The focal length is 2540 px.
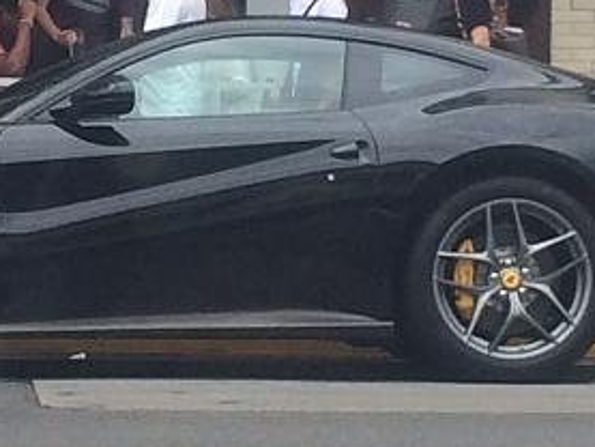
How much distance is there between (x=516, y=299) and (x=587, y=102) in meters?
0.80

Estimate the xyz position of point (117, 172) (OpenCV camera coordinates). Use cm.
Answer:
(-65, -18, 915)

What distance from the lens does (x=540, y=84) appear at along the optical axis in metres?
9.58

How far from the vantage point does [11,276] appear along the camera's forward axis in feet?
29.9

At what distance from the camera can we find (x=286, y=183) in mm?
9221

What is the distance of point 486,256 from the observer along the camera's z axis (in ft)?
30.5

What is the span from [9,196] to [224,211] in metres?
0.78

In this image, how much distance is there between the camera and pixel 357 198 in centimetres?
923

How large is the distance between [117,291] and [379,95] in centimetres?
122

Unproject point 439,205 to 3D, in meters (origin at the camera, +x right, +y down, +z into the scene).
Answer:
(0.51, -0.07, 9.25)

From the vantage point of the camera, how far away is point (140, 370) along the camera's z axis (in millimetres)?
9919

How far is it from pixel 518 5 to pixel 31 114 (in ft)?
13.1

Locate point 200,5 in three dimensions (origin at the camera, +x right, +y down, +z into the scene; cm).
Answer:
(-46, -105, 1216)

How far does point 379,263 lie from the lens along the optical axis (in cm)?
925

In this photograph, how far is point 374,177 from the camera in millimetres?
9229

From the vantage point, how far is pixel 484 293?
9.32 meters

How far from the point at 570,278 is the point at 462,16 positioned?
227cm

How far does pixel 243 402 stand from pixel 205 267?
0.54 m
